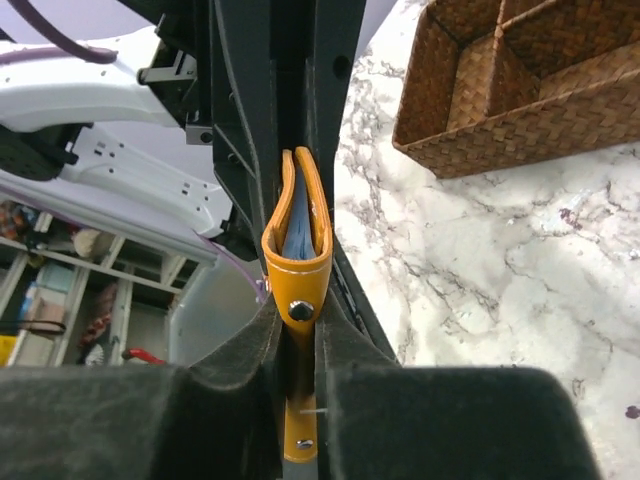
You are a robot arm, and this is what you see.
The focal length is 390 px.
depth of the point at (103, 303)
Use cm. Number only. 236.2
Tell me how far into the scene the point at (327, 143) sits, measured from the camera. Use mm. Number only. 152
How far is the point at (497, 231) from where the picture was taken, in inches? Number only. 14.4
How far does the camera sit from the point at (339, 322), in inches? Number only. 4.1
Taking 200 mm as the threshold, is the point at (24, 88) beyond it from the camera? Yes.
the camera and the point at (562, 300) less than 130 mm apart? No.
